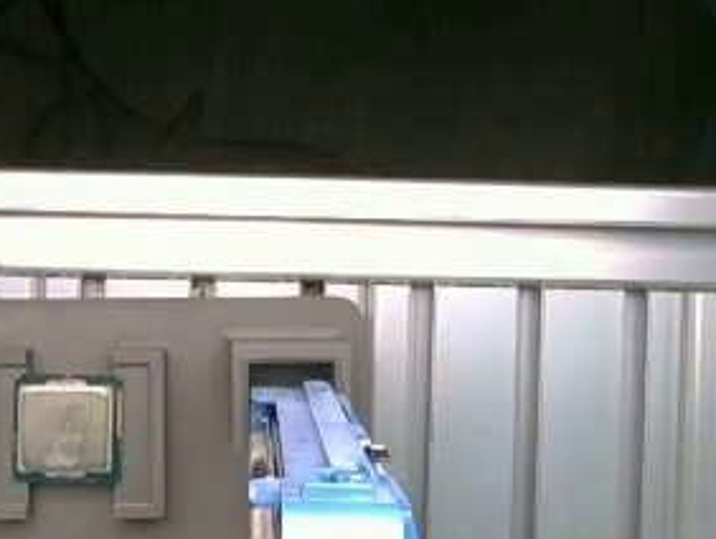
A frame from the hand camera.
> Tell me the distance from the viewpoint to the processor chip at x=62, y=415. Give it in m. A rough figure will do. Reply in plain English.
The processor chip at x=62, y=415 is at a depth of 0.34 meters.
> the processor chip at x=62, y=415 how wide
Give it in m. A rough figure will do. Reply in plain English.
The breadth of the processor chip at x=62, y=415 is about 0.03 meters.
